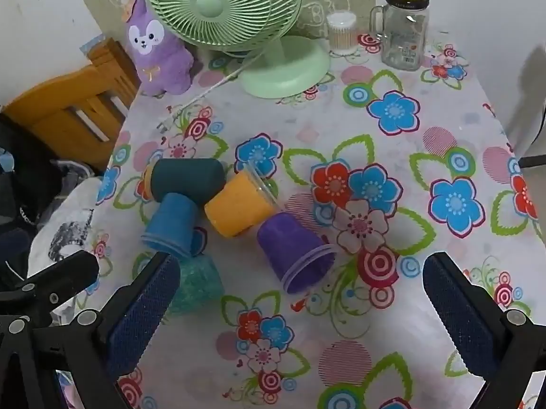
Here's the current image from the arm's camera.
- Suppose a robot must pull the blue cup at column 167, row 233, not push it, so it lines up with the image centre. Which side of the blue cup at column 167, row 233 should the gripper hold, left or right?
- right
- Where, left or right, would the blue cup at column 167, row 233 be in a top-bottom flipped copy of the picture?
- left
